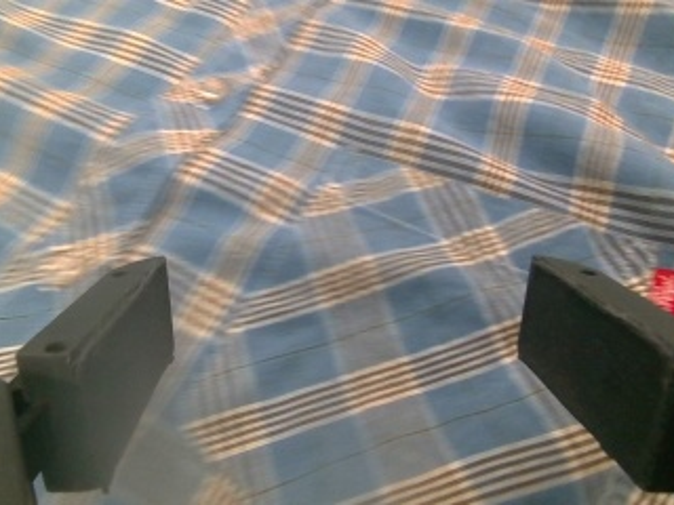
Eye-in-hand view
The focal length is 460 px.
1. Say the depth of the button placket located at x=283, y=158.
(A) 113 millimetres
(B) 174 millimetres
B
2. what is distance of the red tag located at x=670, y=291 to the camera
(A) 90 millimetres
(B) 53 millimetres
(C) 263 millimetres
(D) 154 millimetres
D
3. What distance separates the red tag located at x=670, y=291 from the button placket located at x=283, y=158?
(A) 258 millimetres
(B) 482 millimetres
(C) 138 millimetres
C
4. What's the range from the camera to point x=415, y=478?
(A) 126 millimetres
(B) 212 millimetres
A
